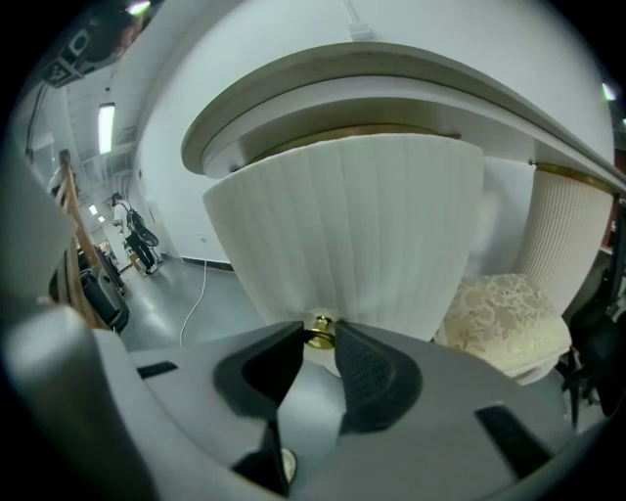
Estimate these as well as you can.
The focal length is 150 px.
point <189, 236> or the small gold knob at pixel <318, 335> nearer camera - The small gold knob at pixel <318, 335>.
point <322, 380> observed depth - 20in.
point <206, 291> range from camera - 45in.
